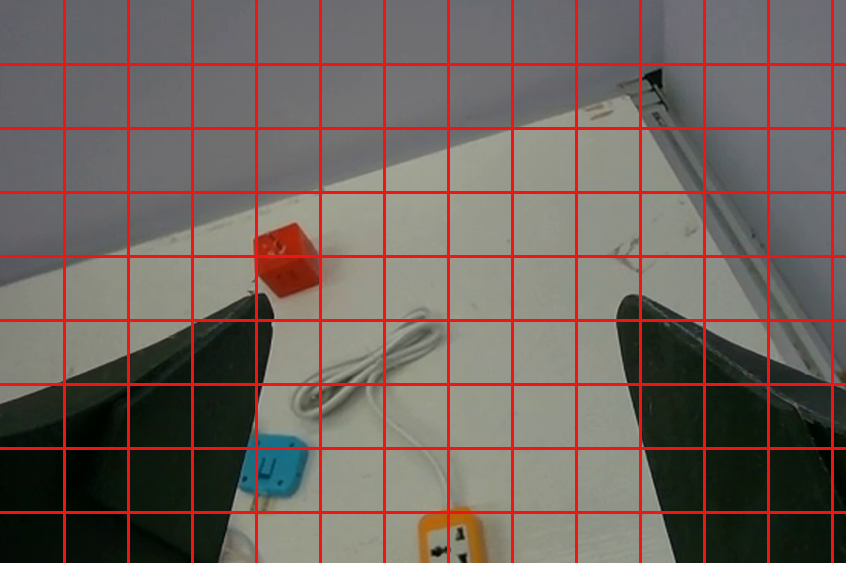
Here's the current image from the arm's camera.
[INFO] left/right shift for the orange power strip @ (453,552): right by 0.4 centimetres
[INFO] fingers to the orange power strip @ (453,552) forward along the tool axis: 3.0 centimetres
